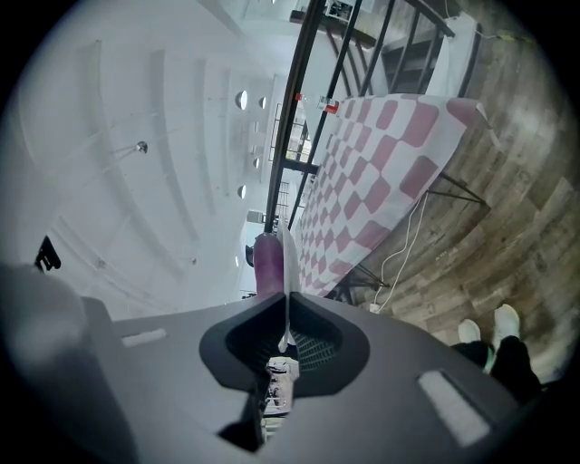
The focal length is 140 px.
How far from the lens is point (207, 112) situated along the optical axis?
3114 mm

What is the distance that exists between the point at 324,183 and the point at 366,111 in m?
0.391

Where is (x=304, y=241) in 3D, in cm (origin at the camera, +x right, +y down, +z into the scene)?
(10.1, 8.9, 92.8)

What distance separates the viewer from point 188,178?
11.351 ft

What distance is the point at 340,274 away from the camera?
50.4 centimetres

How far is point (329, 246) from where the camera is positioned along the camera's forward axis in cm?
54.0

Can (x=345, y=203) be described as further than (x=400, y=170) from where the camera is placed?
Yes

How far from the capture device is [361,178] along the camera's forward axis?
0.380 metres

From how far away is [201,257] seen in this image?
13.876 ft

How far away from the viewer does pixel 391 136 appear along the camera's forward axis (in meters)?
0.253

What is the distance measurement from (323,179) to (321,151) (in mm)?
354

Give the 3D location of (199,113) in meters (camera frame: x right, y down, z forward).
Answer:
(-2.656, -3.383, 2.879)

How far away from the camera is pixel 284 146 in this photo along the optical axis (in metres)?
0.803

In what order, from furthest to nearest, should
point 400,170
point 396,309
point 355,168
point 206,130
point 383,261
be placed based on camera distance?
1. point 206,130
2. point 383,261
3. point 396,309
4. point 355,168
5. point 400,170

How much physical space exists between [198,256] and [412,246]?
207.96 inches

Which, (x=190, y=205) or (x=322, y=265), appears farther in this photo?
(x=190, y=205)

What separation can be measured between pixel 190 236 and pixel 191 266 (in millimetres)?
979

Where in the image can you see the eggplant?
(267,265)
